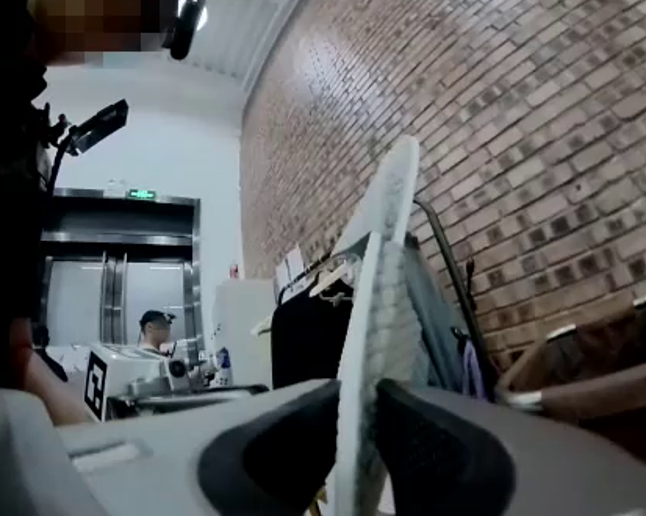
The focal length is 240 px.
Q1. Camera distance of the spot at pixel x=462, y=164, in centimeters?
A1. 67.2 centimeters.

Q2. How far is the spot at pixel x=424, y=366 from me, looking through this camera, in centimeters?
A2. 34.1 centimeters.

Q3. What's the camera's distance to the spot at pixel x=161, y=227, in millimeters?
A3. 2671 millimeters.

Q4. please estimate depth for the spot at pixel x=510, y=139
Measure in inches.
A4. 20.8 inches.

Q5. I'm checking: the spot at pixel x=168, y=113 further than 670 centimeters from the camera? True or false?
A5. False.

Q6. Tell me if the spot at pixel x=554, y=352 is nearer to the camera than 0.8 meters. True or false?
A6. True.

